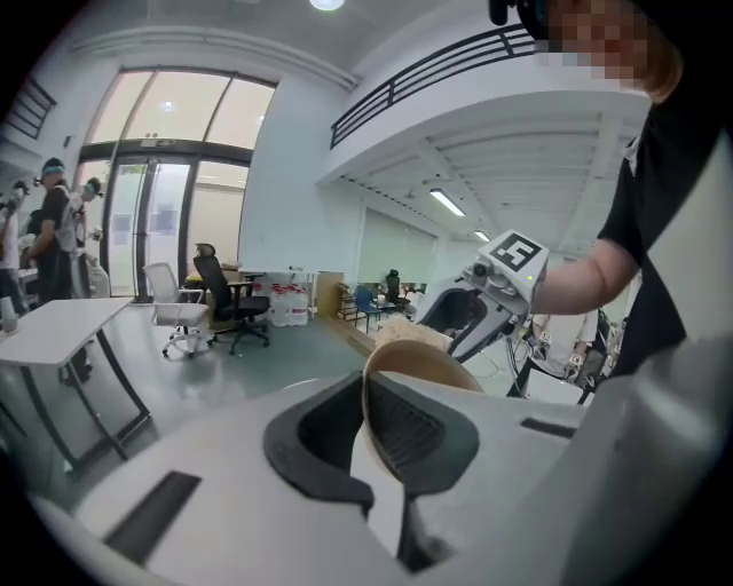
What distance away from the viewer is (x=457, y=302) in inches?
9.11

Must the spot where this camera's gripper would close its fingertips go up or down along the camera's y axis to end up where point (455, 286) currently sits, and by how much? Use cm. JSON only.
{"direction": "up", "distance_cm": 5.7}

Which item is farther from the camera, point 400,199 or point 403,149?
point 400,199

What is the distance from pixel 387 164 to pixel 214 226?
9.785 ft

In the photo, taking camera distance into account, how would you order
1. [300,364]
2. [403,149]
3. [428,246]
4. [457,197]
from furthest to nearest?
1. [428,246]
2. [457,197]
3. [403,149]
4. [300,364]

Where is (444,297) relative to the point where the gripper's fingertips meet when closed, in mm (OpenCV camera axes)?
(104, -43, 116)

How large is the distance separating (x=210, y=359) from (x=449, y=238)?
7003 mm

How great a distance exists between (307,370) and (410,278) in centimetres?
457.9

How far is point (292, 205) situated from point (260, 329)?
83.06 inches

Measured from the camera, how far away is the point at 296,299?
235.1 cm

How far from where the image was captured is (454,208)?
109.40 inches

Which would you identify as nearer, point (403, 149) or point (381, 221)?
point (403, 149)

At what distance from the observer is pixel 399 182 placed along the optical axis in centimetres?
299.5

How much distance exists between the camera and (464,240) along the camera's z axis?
5.430m

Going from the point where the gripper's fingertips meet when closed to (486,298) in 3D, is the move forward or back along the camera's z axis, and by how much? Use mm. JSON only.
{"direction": "forward", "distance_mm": 82}

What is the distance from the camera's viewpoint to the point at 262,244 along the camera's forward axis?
2.548m

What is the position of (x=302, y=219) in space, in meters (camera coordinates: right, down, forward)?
(-1.105, -1.272, 2.881)

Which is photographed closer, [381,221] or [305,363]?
[305,363]

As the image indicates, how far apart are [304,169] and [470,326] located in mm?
3529

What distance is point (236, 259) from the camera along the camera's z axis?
2.506m

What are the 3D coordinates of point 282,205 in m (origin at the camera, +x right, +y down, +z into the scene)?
(-1.396, -1.437, 2.604)

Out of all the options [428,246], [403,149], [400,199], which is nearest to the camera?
[403,149]

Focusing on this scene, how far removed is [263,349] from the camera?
1.639m

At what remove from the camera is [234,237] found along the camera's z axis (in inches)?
95.59

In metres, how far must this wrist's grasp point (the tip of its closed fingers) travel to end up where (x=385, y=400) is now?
0.026

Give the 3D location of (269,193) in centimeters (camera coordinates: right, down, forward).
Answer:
(-156.4, -158.6, 242.7)

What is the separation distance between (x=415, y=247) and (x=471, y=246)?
2.058 metres
